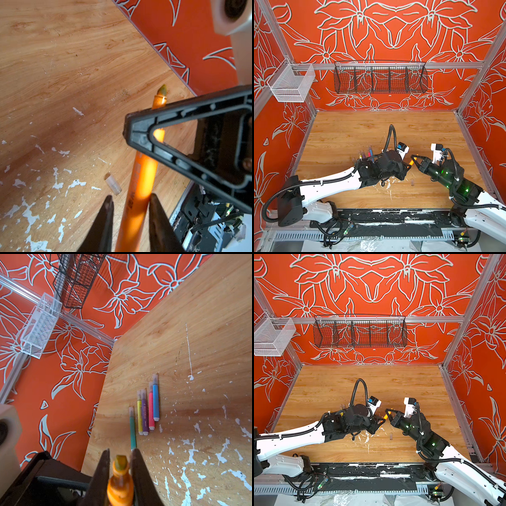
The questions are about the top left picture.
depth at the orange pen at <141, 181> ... 8.3 cm
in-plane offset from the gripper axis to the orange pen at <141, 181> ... 0.8 cm right, then 2.1 cm up
